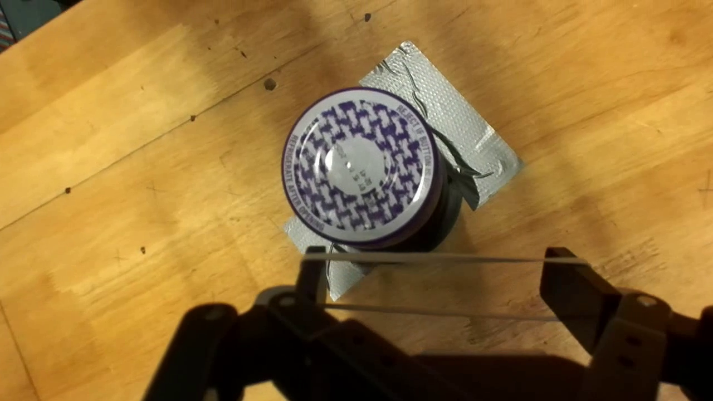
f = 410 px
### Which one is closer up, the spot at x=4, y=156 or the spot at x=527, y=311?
spot at x=527, y=311

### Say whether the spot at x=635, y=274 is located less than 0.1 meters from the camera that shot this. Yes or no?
no

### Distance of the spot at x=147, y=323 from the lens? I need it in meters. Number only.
0.320

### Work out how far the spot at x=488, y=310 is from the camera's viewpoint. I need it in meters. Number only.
0.282

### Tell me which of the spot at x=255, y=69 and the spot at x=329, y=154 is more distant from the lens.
spot at x=255, y=69

